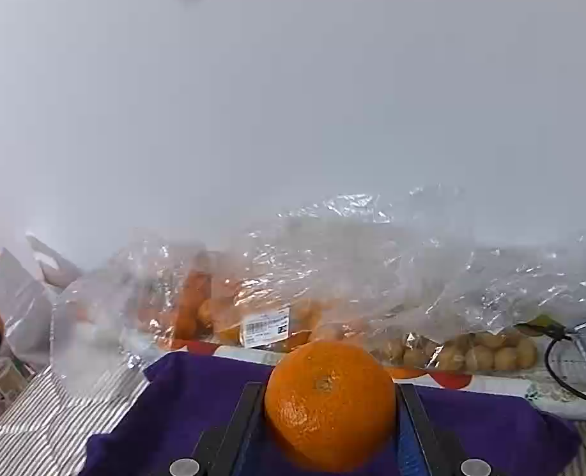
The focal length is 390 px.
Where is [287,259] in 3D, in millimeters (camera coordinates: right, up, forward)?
(-5, -23, 416)

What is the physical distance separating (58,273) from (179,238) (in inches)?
13.80

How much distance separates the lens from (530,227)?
346mm

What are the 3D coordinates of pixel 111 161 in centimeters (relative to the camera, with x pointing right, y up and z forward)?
(-25.5, 11.3, 50.8)

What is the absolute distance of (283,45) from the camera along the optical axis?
0.363 m

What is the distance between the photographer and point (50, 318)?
22.35 inches

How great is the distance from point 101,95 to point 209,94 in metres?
0.171

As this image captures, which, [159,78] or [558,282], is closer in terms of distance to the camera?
[558,282]

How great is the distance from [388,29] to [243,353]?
337 millimetres

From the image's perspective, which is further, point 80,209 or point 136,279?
point 80,209

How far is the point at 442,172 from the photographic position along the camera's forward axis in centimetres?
36.7

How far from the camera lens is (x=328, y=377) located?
0.101 metres

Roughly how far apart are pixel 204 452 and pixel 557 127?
382 mm

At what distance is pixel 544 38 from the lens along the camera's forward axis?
10.66 inches

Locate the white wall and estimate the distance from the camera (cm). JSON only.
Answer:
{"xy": [323, 83], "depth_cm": 36.8}

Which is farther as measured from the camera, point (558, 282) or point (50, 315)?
point (50, 315)

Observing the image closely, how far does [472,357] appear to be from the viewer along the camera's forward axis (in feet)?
1.058

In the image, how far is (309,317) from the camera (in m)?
0.389
